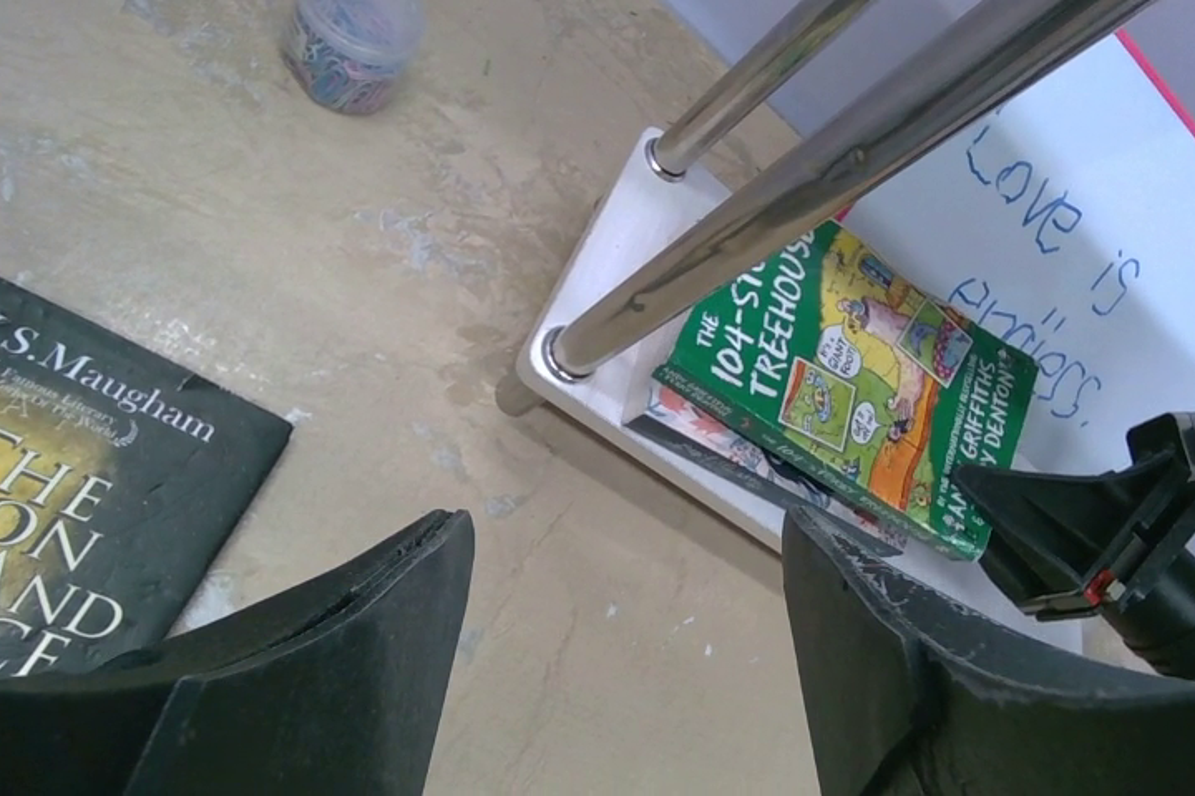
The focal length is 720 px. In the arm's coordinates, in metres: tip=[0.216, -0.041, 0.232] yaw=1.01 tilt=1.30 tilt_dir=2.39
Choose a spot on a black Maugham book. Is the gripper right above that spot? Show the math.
Black Maugham book: pixel (67, 498)
Spot straight below the gripper: (351, 624)
Gap right in the image: about -0.110 m
Gap up in the image: about 0.035 m
Image right, in the arm's axes = (cos(yaw), sin(yaw)) = (cos(1.01), sin(1.01)) = (0.532, 0.847)
Image up, in the arm's axes = (-sin(yaw), cos(yaw)) = (-0.847, 0.532)
Move = gap right * image right + gap up * image up = -0.110 * (0.532, 0.847) + 0.035 * (-0.847, 0.532) = (-0.088, -0.075) m
Target = tip + move = (0.216, -0.041) + (-0.088, -0.075) = (0.128, -0.116) m
Distance to move = sqrt((-0.088)^2 + (-0.075)^2) = 0.116 m
Lined up (within 0.02 m)? 0.116 >= 0.02, so no
